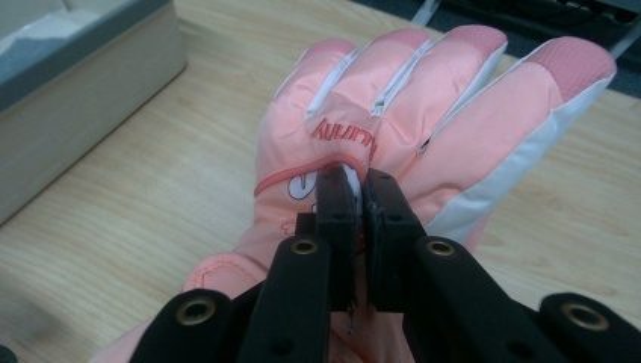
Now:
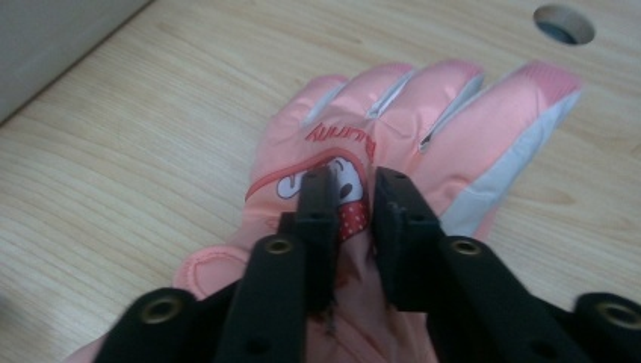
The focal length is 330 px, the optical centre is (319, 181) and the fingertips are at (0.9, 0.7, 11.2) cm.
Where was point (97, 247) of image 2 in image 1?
[129, 280]
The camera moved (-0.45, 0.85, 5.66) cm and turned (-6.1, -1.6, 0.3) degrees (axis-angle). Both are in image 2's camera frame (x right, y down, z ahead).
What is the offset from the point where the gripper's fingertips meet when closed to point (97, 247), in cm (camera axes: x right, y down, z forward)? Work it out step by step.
Match in image 1: (129, 280)
Lens distortion: small
Corrected for the turn = (129, 280) rotated by (6.1, 1.6, -0.3) degrees = (146, 242)
Shift in x = 146 - 97 = 49 px
Pixels from centre = 146 - 319 = -173 px
Depth = (focal length · move right - pixels from centre · move ahead) / shift = (330 · (-0.45) - (-173) · 5.66) / 49 = (-148.5 - (-979.18)) / 49 = 830.68 / 49 = 17.0 cm
Right of the camera ≈ -11.6 cm
Down from the camera ≈ 3.5 cm
Offset = (right, down, depth) - fingertips = (-11.6, 3.5, 17.0) - (0.9, 0.7, 11.2) = (-12.5, 2.8, 5.8) cm
Between the fingers? no
